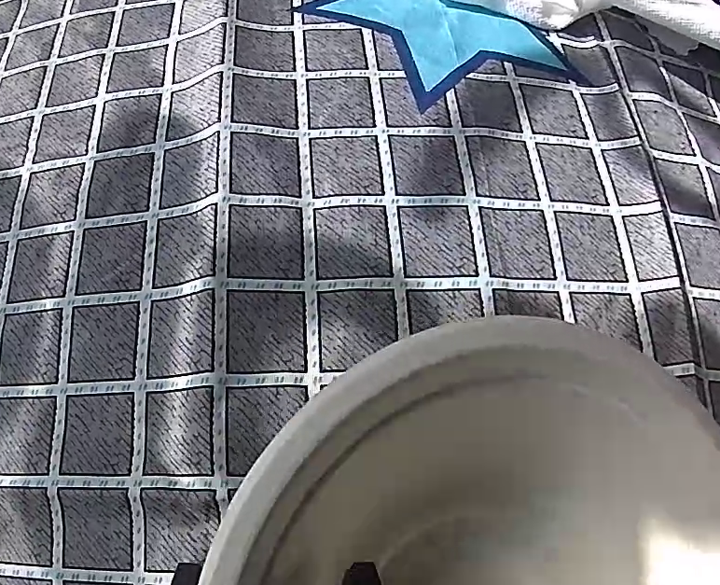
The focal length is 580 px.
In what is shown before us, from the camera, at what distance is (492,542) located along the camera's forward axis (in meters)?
0.143

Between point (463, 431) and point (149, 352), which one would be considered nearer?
point (463, 431)

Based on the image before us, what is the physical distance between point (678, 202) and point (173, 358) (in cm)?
26.8

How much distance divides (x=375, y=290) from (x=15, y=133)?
0.222m

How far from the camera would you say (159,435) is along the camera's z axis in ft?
0.726

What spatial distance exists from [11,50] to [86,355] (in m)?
0.226

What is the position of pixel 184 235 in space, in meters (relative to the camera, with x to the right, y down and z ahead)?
(-0.079, -0.028, 0.255)

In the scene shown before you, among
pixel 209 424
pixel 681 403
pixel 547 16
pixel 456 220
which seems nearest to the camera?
pixel 681 403

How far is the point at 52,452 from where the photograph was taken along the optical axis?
8.42 inches

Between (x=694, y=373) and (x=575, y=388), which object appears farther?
(x=694, y=373)

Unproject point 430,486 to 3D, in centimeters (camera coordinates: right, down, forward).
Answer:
(1.9, 4.8, 13.9)

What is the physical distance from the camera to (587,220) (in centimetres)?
26.9

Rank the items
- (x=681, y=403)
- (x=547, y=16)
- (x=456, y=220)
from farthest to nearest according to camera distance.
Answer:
(x=547, y=16)
(x=456, y=220)
(x=681, y=403)

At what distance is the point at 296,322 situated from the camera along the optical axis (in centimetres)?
24.2

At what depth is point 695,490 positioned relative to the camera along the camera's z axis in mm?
128

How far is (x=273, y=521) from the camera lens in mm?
101

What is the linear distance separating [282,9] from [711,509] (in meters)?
0.322

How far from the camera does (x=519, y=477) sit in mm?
144

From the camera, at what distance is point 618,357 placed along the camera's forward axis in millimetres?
131

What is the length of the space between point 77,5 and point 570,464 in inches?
14.85

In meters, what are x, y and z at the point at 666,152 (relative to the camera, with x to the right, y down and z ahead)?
(0.176, -0.090, 0.293)

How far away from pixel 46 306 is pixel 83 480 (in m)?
0.086

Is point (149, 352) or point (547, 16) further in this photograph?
point (547, 16)
